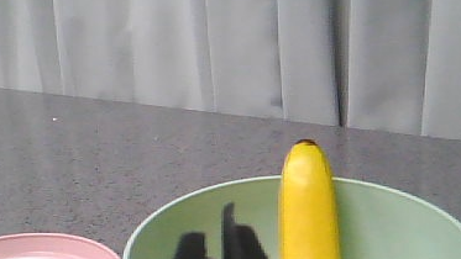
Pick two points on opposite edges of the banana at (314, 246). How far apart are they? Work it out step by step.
Physical size ≈ 4.0 cm
Opposite edges: (278, 249), (340, 244)
Size in the image = √((340 - 278)² + (249 - 244)²) = 62 px
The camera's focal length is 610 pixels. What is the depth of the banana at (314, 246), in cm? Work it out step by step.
Distance from the camera = focal length · physical size / size in the image = 610 · 4.0 / 62 = 39.4 cm
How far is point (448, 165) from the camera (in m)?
0.698
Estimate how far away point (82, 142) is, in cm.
85.7
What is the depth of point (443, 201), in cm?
61.4
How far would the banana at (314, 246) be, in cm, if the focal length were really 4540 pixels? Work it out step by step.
Distance from the camera = focal length · physical size / size in the image = 4540 · 4.0 / 62 = 292.9 cm
